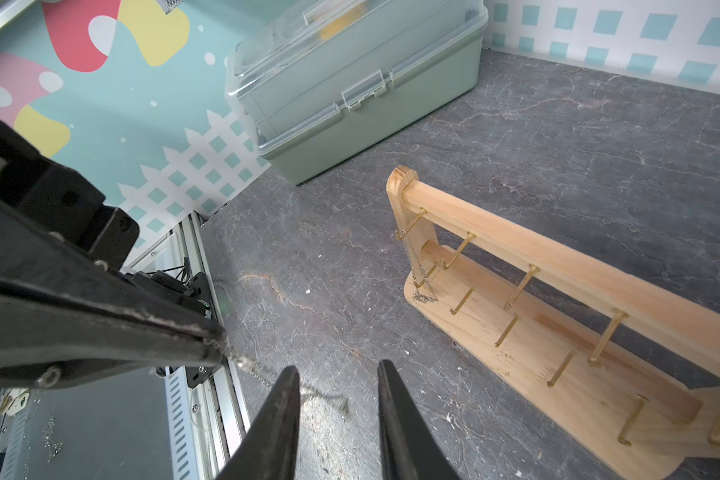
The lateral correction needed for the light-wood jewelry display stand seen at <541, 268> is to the right.
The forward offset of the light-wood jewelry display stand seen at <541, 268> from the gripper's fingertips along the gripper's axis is 7.3 centimetres.
